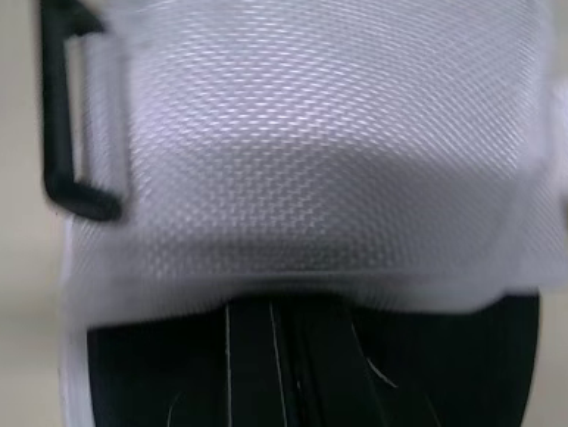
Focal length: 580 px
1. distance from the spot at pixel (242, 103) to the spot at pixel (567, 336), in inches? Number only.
3.7
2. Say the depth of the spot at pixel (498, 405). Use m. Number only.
0.108
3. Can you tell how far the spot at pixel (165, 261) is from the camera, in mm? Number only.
76
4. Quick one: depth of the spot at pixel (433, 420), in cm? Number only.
6.7
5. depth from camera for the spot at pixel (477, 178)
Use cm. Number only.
9.2
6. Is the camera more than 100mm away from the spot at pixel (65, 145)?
no
